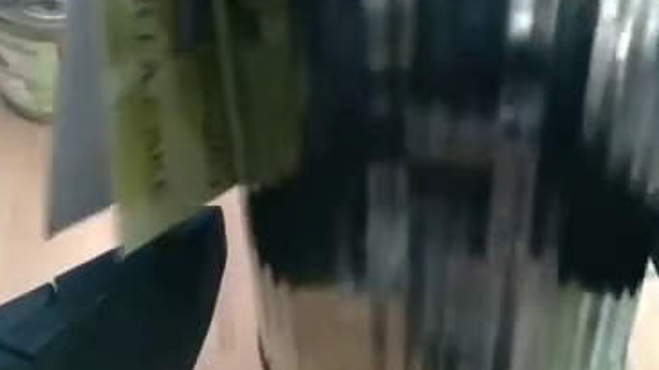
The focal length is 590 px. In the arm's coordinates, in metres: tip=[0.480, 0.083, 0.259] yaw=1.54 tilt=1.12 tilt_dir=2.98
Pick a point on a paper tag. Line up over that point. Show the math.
Paper tag: at (150, 55)
Spot straight below the gripper: (454, 225)
Gap right in the image: about -0.052 m
Gap up in the image: about -0.005 m, after correcting for the viewing angle (in raw pixels, the point is above the landing spot)
Image right, in the arm's axes = (cos(yaw), sin(yaw)) = (cos(1.54), sin(1.54)) = (0.031, 1.000)
Image up, in the arm's axes = (-sin(yaw), cos(yaw)) = (-1.000, 0.031)
Move = gap right * image right + gap up * image up = -0.052 * (0.031, 1.000) + (-0.005) * (-1.000, 0.031) = (0.003, -0.052) m
New position = tip + move = (0.480, 0.083) + (0.003, -0.052) = (0.483, 0.031) m
Length of the move = sqrt(0.003^2 + (-0.052)^2) = 0.052 m
Lined up before moving (within 0.02 m)? 0.052 >= 0.02, so no
